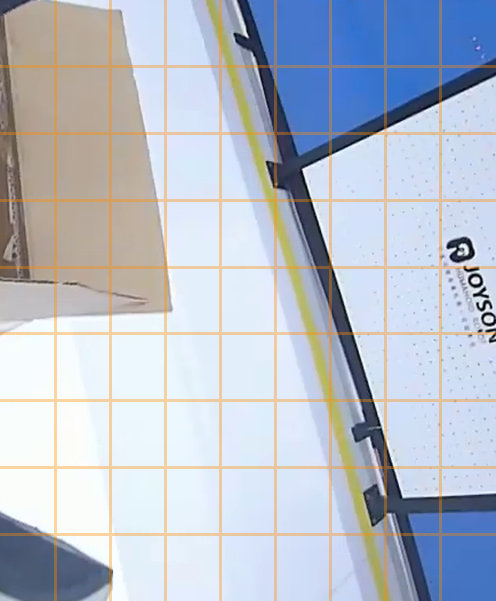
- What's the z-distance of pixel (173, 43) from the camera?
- 6.8ft
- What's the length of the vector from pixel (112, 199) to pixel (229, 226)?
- 5.4ft
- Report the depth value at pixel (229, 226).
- 6.8ft
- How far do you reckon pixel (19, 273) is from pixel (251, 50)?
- 8.0ft
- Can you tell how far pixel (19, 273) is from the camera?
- 1.3ft
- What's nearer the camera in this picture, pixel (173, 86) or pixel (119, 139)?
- pixel (119, 139)
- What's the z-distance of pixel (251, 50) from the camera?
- 8.3ft
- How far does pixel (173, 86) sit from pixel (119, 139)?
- 5.5ft
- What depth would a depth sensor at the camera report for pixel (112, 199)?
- 1.4ft
